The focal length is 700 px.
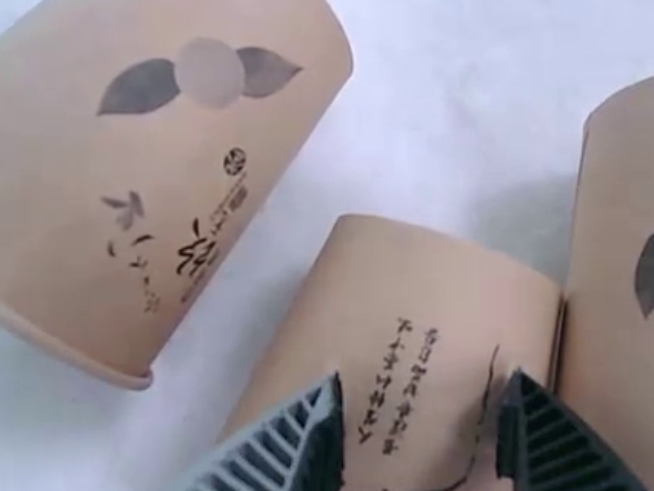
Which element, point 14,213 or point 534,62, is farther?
point 534,62

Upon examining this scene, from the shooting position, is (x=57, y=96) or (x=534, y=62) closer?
(x=57, y=96)

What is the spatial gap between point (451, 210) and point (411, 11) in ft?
0.160

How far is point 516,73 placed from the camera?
6.60 inches

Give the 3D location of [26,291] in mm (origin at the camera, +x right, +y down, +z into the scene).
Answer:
(-47, 7, 114)

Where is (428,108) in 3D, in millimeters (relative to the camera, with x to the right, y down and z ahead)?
(24, -33, 169)

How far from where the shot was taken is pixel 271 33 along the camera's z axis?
5.30 inches

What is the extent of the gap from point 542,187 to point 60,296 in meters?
0.109

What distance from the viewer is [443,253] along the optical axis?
0.120 m

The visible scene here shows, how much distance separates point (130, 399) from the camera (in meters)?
0.164

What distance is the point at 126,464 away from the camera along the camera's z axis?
162 millimetres

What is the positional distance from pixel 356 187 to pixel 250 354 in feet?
0.155

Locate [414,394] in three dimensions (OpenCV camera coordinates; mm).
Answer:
(14, 25, 114)

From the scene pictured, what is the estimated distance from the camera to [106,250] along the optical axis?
0.120 m

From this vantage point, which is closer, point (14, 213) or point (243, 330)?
point (14, 213)

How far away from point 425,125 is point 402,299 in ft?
0.209

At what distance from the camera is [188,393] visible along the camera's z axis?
163mm

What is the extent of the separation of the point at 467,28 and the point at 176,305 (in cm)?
9.6

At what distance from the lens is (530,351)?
0.122 meters

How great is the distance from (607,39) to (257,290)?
0.338 feet

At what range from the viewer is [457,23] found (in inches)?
6.66
